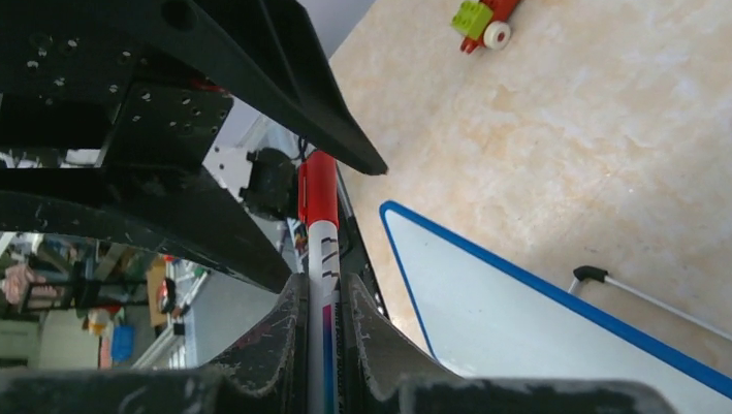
Operator: Give the range difference of the surface at <193, 301> relative to the surface at <361, 156>. [centimetres] Answer in JSON.
Robot: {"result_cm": 75.5}
Operator: Would you say the surface at <549, 403> or the surface at <262, 126> is farther from the camera? Answer in JSON.
Robot: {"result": "surface at <262, 126>"}
Operator: In this photo, does the surface at <72, 204> lie less than 8 cm from the point the shot was taken from? Answer in JSON.
Robot: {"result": false}
Operator: Does the surface at <407, 201> appear closer to the camera than the surface at <177, 168> in this picture? Answer in JSON.
Robot: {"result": false}
